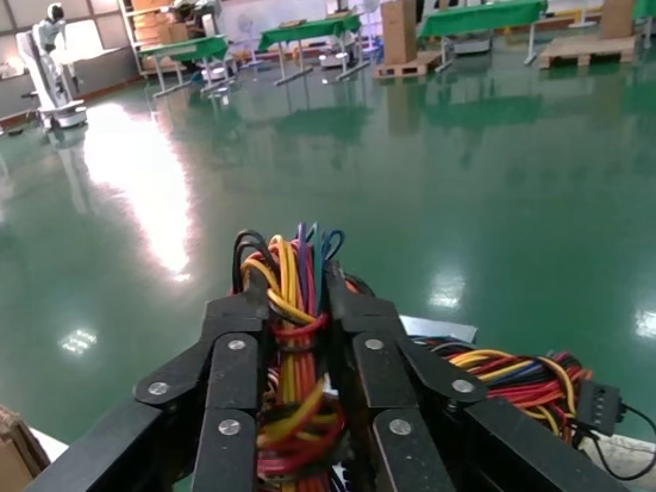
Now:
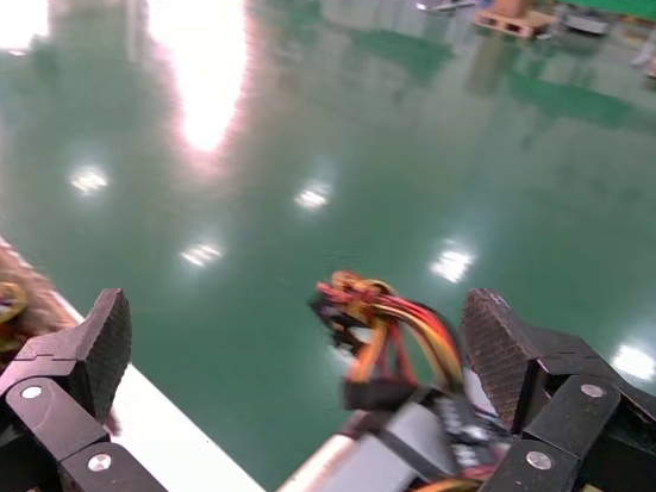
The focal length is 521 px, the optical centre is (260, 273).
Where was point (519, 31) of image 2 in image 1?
[416, 71]
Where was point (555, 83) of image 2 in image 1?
[467, 103]
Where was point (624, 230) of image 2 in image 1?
[582, 201]
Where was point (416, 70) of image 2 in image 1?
[342, 134]
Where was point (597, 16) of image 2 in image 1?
[476, 37]
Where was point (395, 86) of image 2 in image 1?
[329, 153]
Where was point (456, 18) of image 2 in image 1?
[358, 79]
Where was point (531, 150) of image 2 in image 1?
[469, 163]
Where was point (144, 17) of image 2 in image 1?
[82, 170]
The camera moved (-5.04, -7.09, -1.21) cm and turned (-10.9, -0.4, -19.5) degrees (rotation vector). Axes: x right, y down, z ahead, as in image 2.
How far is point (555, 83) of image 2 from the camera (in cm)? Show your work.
Same point in image 1: (467, 103)
Lens distortion: small
Without the rotation = (467, 103) rotated by (10.9, 0.4, 19.5) degrees = (552, 75)
Shift in y = 75 − 83 = -8 px, too small to triangulate
Estimated depth ≈ 471.9 cm
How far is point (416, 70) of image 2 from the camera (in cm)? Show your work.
Same point in image 1: (342, 134)
Lens distortion: small
Without the rotation = (342, 134) rotated by (10.9, 0.4, 19.5) degrees = (413, 62)
Shift in y = 62 − 70 = -8 px, too small to triangulate
Estimated depth ≈ 445.7 cm
